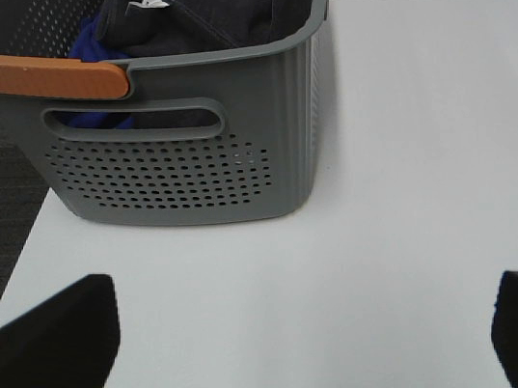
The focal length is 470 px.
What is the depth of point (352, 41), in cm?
62.3
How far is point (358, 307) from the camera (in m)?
0.383
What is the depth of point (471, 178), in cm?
46.8
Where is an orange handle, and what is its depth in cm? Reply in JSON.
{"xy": [64, 75], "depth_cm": 28.7}
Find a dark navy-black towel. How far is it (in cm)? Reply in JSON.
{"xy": [212, 14], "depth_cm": 44.0}
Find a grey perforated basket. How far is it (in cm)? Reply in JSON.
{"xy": [183, 154], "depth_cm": 35.5}
